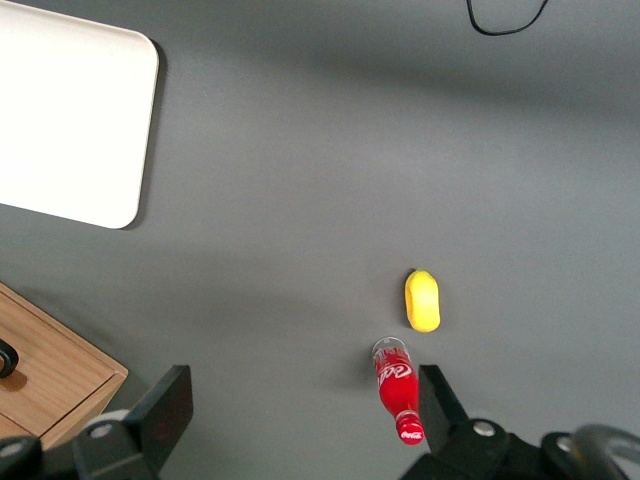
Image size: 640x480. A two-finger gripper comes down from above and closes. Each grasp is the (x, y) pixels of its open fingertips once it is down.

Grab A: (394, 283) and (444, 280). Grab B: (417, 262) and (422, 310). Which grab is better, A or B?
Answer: A

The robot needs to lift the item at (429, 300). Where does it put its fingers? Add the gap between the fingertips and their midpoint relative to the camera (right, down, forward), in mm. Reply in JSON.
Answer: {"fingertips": [[398, 301], [441, 296]], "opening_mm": 60, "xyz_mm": [134, 83, 545]}

